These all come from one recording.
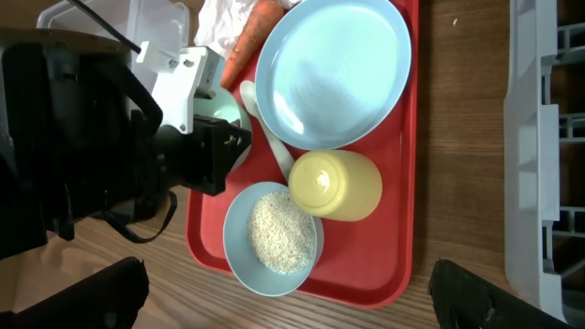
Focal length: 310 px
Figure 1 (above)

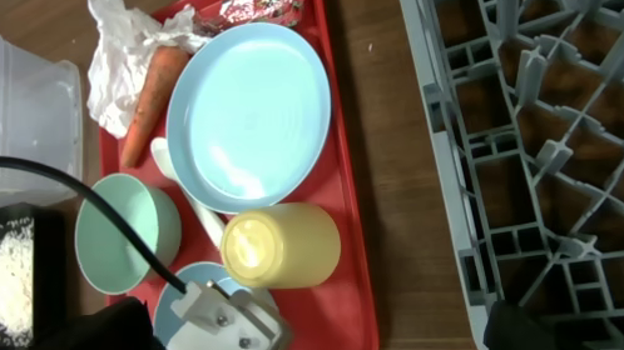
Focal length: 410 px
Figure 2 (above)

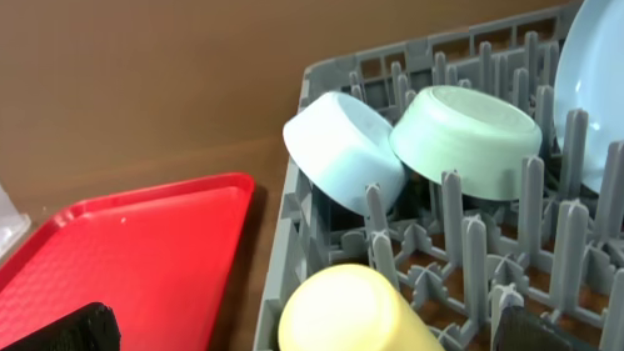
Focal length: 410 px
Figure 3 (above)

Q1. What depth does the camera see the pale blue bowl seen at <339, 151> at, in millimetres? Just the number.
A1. 302

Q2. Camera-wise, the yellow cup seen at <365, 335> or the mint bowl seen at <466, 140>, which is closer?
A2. yellow cup

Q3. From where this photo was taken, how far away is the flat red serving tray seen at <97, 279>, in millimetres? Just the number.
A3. 419

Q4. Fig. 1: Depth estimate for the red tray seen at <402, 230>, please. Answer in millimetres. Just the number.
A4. 296

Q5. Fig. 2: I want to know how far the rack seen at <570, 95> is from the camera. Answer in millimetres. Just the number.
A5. 284

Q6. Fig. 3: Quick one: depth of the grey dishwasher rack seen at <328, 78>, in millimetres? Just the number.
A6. 551

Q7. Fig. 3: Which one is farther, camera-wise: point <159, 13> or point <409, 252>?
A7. point <159, 13>

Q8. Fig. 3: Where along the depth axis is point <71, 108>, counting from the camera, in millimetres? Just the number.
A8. 636

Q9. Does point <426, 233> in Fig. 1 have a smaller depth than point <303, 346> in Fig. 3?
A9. No

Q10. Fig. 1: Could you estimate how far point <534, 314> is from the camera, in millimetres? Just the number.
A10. 62

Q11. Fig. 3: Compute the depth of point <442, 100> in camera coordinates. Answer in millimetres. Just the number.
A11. 308

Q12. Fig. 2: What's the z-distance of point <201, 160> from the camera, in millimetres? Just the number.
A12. 420

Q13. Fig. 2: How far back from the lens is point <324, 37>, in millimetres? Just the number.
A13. 363

